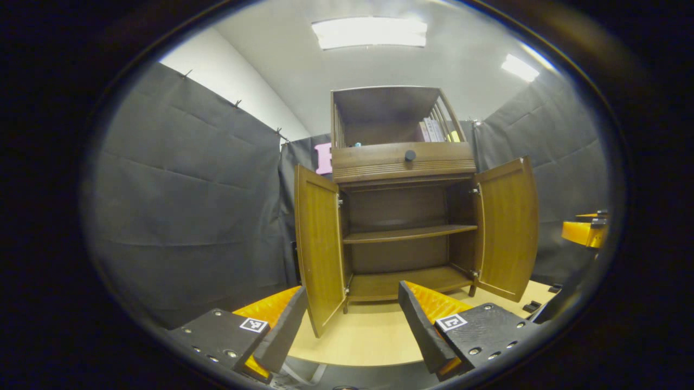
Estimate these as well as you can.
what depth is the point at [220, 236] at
approx. 811 millimetres

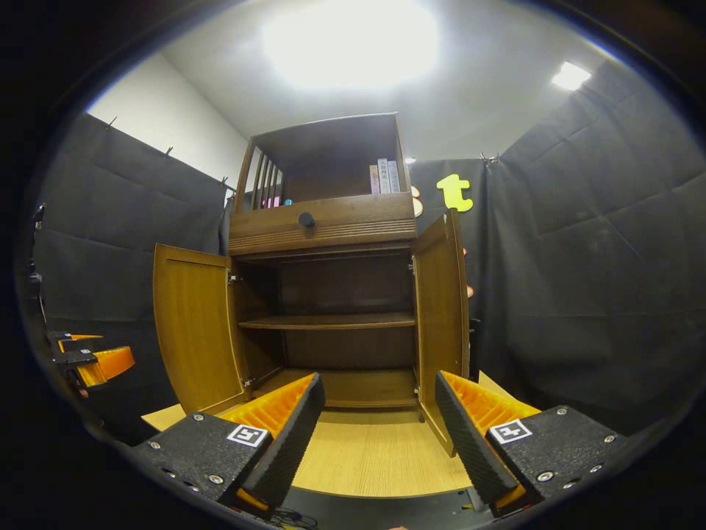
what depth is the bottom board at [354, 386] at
approx. 732 millimetres

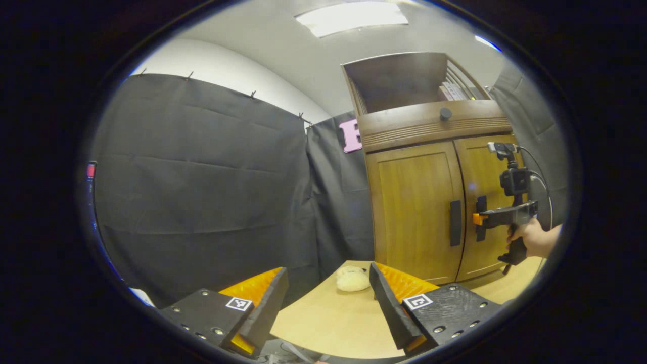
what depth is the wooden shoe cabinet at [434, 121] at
approx. 424 millimetres

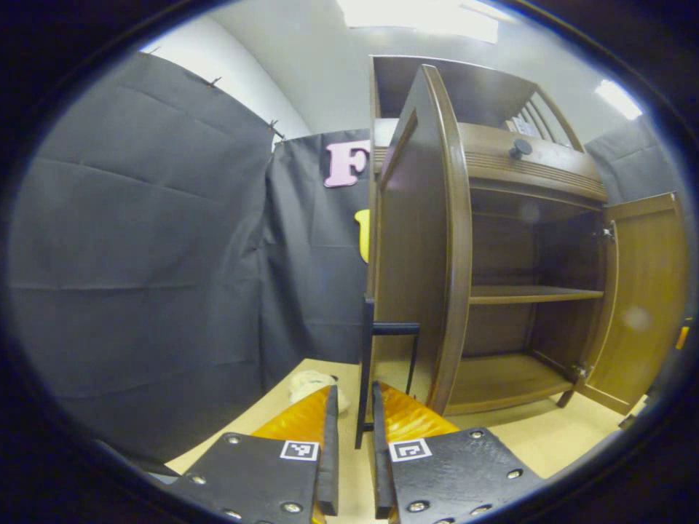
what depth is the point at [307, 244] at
approx. 1251 millimetres

